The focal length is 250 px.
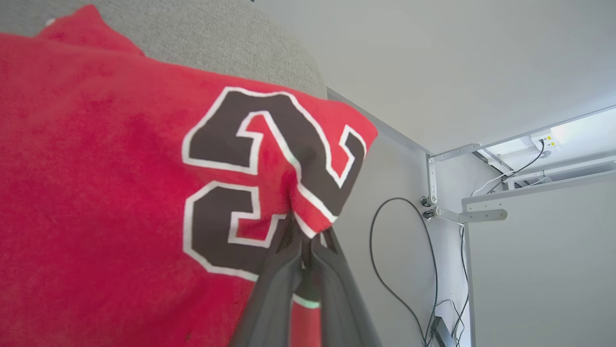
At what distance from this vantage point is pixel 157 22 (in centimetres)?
21.8

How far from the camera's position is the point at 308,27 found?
0.611m

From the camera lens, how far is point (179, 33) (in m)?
0.230

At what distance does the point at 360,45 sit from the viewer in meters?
0.646

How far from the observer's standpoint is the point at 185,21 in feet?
0.783

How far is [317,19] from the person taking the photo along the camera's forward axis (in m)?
0.589

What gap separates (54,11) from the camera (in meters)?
0.164

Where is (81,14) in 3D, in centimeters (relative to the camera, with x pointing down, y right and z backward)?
(-11.6, -16.5, -16.6)

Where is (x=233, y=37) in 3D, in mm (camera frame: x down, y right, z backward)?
(-155, -85, -277)

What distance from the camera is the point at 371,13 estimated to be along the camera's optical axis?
56.1cm

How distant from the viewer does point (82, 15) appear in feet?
0.538

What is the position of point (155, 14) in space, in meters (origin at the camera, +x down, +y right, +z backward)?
(-0.147, -0.141, -0.219)
